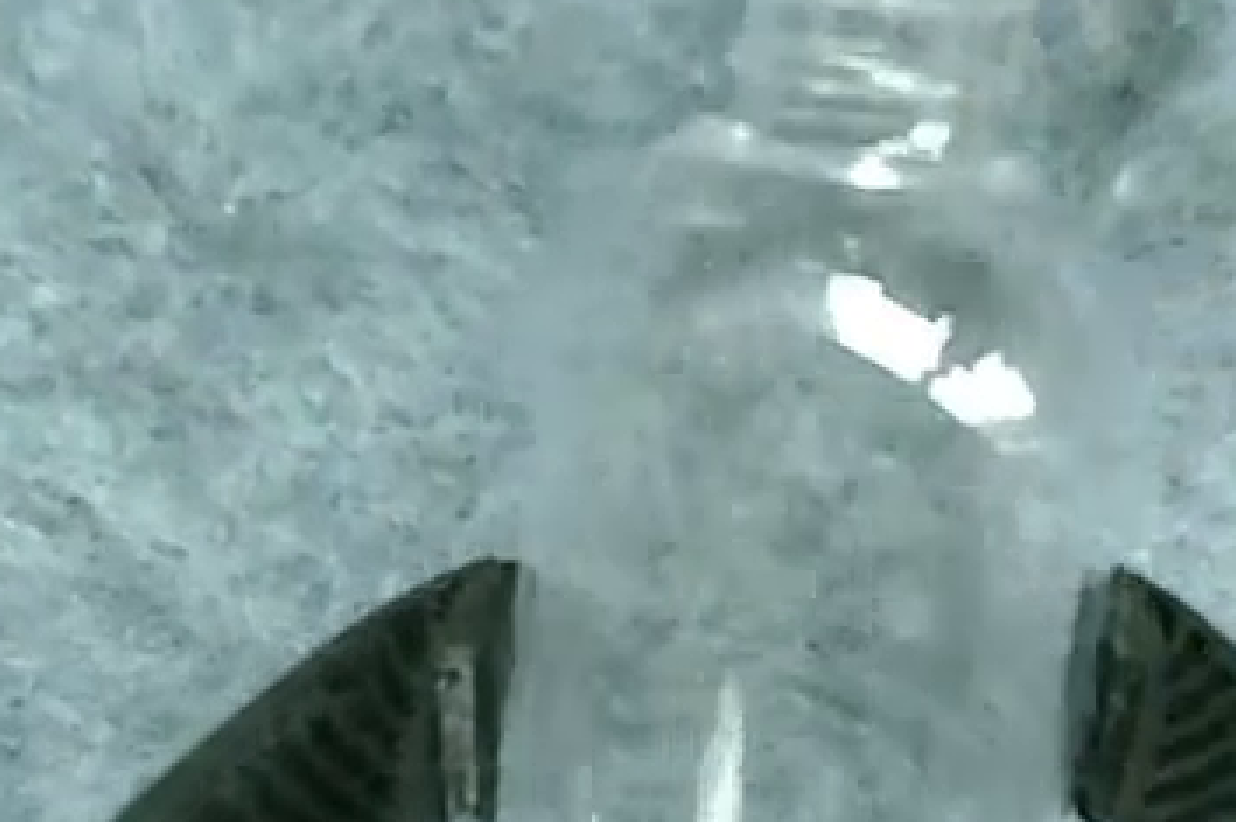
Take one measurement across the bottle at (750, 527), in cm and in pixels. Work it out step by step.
Physical size: about 5.0 cm
Edges: (526, 514), (1123, 551)
Size in the image = sqrt((1123 - 526)^2 + (551 - 514)^2) = 598 px
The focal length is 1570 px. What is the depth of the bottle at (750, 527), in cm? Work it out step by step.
Distance = focal length * physical size / size in the image = 1570 * 5.0 / 598 = 13.1 cm
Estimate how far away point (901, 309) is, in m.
0.121
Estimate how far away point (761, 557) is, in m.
0.127
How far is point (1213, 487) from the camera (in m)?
0.132
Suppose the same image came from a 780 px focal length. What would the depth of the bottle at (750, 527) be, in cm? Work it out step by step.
Distance = focal length * physical size / size in the image = 780 * 5.0 / 598 = 6.5 cm
